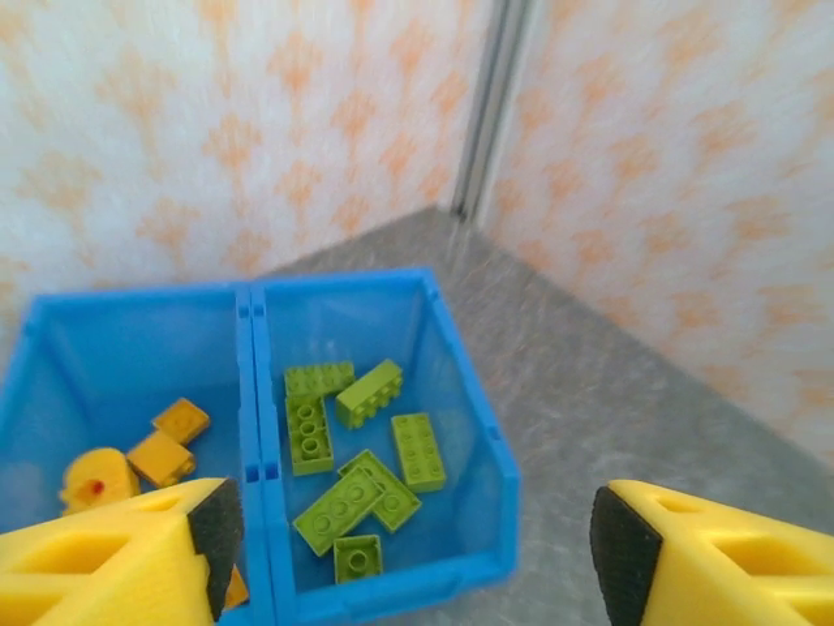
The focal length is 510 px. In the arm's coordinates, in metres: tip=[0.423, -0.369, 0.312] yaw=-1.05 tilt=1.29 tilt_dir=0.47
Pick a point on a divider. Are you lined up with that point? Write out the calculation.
Divider: pixel (249, 391)
Where the gripper would land if it went straight down: below the picture
Offset right in the picture ≈ -0.082 m
Offset up in the picture ≈ 0.166 m
Picture right, in the arm's axes = (cos(yaw), sin(yaw)) = (cos(-1.05), sin(-1.05)) = (0.498, -0.867)
Picture up, in the arm's axes = (-sin(yaw), cos(yaw)) = (0.867, 0.498)
Move = offset right × picture right + offset up × picture up = -0.082 × (0.498, -0.867) + 0.166 × (0.867, 0.498) = (0.103, 0.154) m
New position = tip + move = (0.423, -0.369) + (0.103, 0.154) = (0.526, -0.215) m
Length of the move = √(0.103² + 0.154²) = 0.185 m
Lined up (within 0.02 m)? 0.185 ≥ 0.02, so no
